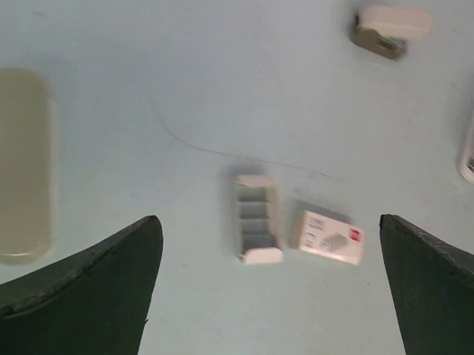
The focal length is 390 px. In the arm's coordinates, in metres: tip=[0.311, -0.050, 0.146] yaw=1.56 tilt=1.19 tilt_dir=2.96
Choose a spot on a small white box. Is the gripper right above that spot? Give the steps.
Small white box: at (329, 238)
Where the gripper would land: (196, 253)
Offset right in the image ≈ 0.099 m
Offset up in the image ≈ 0.012 m
Image right, in the arm's axes = (cos(yaw), sin(yaw)) = (cos(1.56), sin(1.56)) = (0.011, 1.000)
Image up, in the arm's axes = (-sin(yaw), cos(yaw)) = (-1.000, 0.011)
Move = offset right × image right + offset up × image up = 0.099 × (0.011, 1.000) + 0.012 × (-1.000, 0.011) = (-0.011, 0.099) m
Goal = tip + move = (0.311, -0.050) + (-0.011, 0.099) = (0.300, 0.049) m
Length of the move = √((-0.011)² + 0.099²) = 0.100 m
Lined up (within 0.02 m)? 0.100 ≥ 0.02, so no
